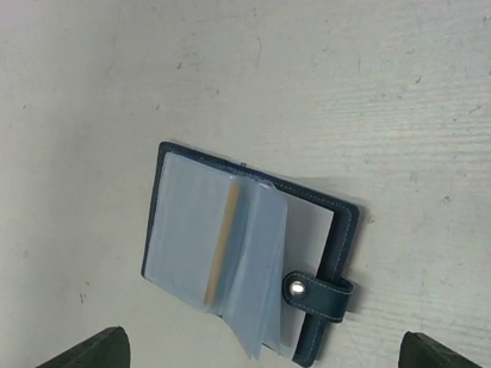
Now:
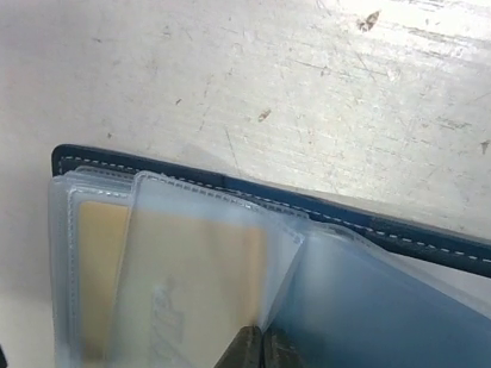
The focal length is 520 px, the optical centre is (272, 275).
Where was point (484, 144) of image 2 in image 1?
[216, 91]
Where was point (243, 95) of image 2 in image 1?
[150, 103]
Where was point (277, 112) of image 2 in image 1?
[160, 104]
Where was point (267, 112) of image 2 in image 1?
[157, 106]
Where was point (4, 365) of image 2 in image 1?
moved
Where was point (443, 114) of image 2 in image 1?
[204, 86]
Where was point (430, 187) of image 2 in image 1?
[207, 111]
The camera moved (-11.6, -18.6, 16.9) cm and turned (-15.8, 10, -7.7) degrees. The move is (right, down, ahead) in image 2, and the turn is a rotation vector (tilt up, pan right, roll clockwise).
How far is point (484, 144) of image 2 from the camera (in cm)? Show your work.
In image 1: (216, 91)
Lens distortion: small
Corrected for the turn = (216, 91) rotated by (15.8, -10, 7.7) degrees = (146, -118)
Parallax in x = 146 - 484 = -338 px
Pixels from centre = 146 - 272 = -126 px
Depth = (focal length * move right - pixels from centre * move ahead) / parallax = (520 * (-11.6) - (-126) * 16.9) / (-338) = (-6032 - (-2129.4)) / (-338) = -3902.6 / (-338) = 11.5 cm
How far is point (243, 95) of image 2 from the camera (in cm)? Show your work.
In image 1: (150, 103)
Lens distortion: small
Corrected for the turn = (150, 103) rotated by (15.8, -10, 7.7) degrees = (62, -121)
Parallax in y = -121 - 95 = -216 px
Pixels from centre = -121 - 275 = -396 px
Depth = (focal length * move down - pixels from centre * move ahead) / parallax = (520 * (-18.6) - (-396) * 16.9) / (-216) = (-9672 - (-6692.4)) / (-216) = -2979.6 / (-216) = 13.8 cm
